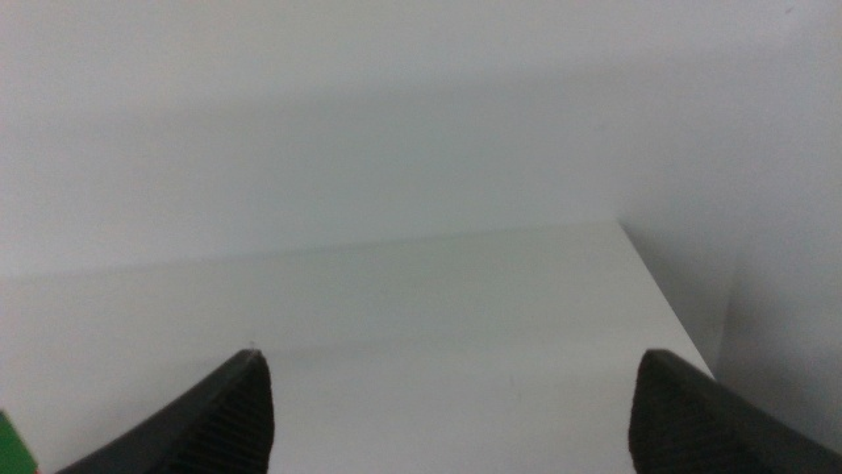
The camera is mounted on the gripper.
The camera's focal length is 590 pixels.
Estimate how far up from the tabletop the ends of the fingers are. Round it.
I'd estimate 0.25 m.
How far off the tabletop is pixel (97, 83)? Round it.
It's 0.21 m up.
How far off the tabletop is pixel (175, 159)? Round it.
It's 0.12 m up.
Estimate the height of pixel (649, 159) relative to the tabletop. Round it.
Its height is 0.07 m.
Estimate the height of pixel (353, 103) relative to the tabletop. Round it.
Its height is 0.16 m.
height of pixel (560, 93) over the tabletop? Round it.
Its height is 0.15 m.
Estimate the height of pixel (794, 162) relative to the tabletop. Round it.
Its height is 0.08 m.
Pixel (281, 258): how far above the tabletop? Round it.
It's 0.00 m up.
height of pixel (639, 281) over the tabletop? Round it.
It's 0.00 m up.
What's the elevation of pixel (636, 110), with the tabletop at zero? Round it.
Its height is 0.13 m.
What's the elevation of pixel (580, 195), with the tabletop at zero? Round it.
It's 0.03 m up.
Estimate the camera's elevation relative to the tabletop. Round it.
The camera is at 0.34 m.
